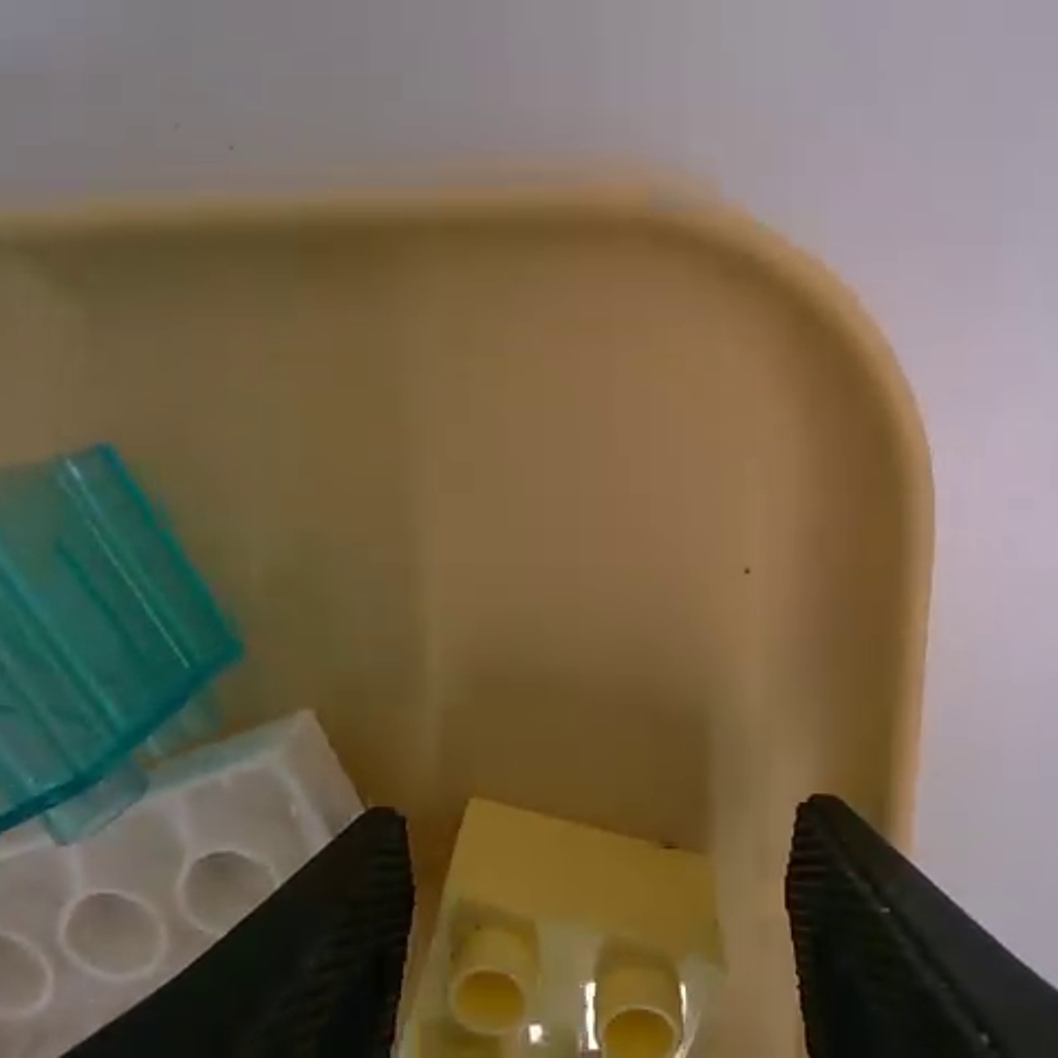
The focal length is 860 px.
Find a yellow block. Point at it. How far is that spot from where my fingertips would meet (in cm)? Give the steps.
Where the fingertips would meet: at (603, 849), depth ≈ 9.5 cm
Yellow block: at (591, 873), depth ≈ 9.9 cm
Ahead = object depth − fingertip depth = 9.9 − 9.5 = 0.4 cm
Right of the fingertips ≈ -0.1 cm
Down from the fingertips ≈ 0.4 cm
Distance = √(ahead² + right² + down²) = √(0.4² + (-0.1)² + 0.4²) = 0.6 cm
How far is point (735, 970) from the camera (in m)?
0.118
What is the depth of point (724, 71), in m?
0.090
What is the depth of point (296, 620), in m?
0.107
